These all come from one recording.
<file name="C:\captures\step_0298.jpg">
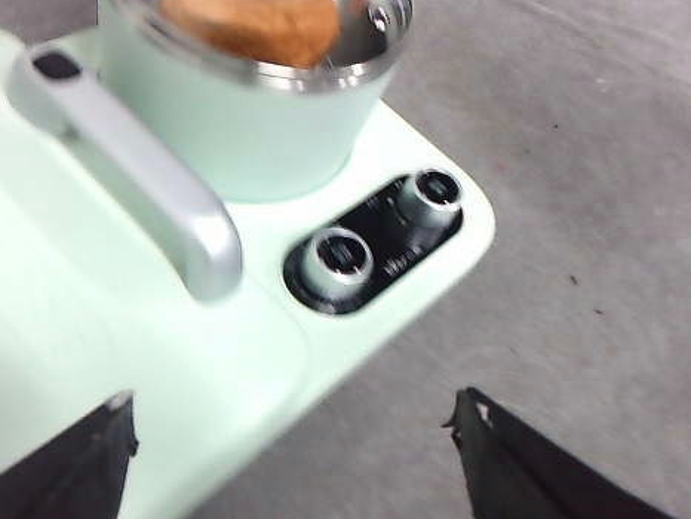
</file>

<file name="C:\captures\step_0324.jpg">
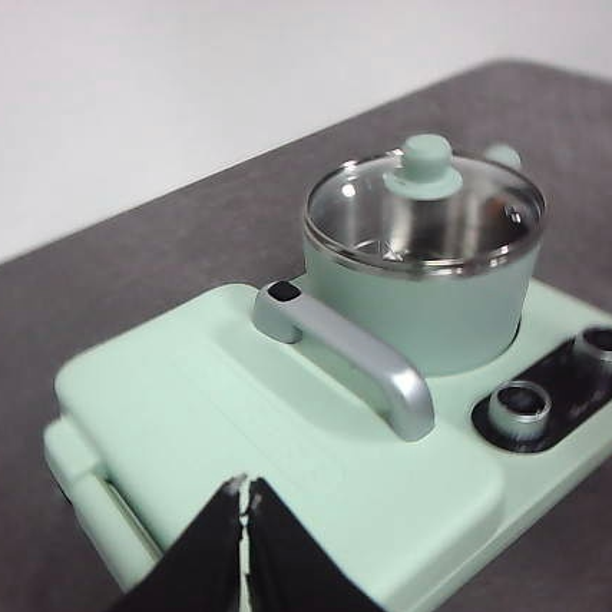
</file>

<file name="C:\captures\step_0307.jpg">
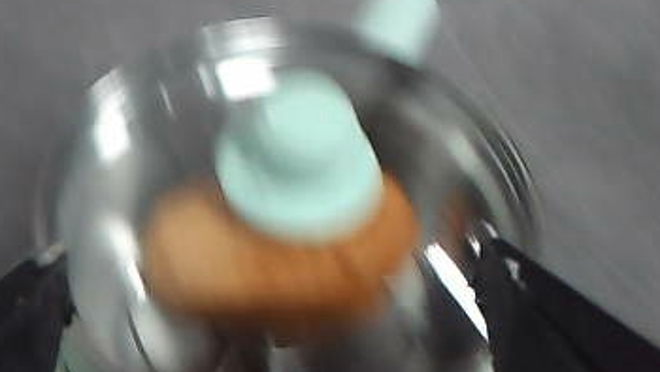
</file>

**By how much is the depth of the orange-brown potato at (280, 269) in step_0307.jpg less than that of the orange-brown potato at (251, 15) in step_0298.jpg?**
6.7 cm

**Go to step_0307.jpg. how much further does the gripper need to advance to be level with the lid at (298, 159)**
10.9 cm

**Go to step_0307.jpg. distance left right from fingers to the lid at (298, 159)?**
Right by 0.6 cm

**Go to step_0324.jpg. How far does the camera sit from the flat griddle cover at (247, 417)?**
38.8 cm

